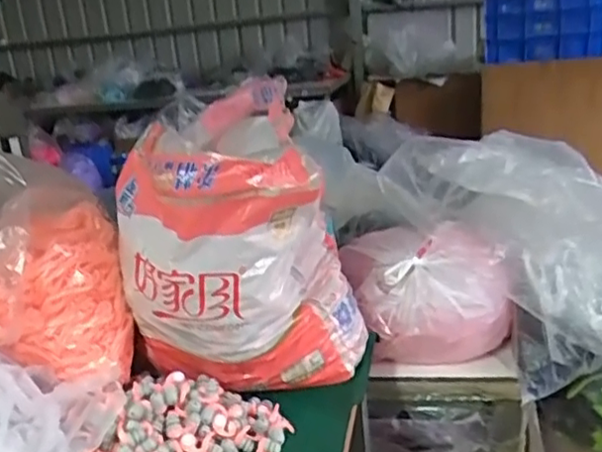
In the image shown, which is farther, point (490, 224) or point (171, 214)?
point (490, 224)

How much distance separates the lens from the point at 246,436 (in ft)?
1.850

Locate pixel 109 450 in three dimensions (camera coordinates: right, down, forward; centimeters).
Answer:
(-15.8, 18.5, 52.1)

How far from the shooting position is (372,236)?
3.059 ft

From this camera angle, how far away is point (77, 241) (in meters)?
0.620

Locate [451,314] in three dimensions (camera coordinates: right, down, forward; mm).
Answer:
(182, 108, 768)

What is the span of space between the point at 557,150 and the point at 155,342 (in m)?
0.611

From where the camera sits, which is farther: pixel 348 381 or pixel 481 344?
pixel 481 344

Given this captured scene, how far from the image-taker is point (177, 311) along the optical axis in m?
0.561

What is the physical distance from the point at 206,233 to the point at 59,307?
172 millimetres

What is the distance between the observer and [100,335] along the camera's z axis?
59.9 centimetres

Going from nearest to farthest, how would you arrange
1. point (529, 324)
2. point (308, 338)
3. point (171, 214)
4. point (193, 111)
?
point (171, 214), point (308, 338), point (529, 324), point (193, 111)

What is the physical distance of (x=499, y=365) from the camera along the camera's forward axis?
783mm

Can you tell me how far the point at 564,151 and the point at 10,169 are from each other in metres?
0.726

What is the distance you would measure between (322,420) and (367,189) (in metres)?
0.542

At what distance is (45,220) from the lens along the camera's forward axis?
23.64 inches

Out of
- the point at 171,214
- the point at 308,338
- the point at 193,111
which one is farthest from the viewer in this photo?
the point at 193,111

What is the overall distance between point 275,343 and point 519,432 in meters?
0.371

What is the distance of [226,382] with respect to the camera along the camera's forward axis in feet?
2.029

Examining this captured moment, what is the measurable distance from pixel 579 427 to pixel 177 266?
61.5 cm

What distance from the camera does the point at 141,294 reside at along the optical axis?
0.591 m

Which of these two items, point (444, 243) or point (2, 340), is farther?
point (444, 243)

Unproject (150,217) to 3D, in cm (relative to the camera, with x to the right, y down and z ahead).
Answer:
(-13.5, -0.8, 56.5)
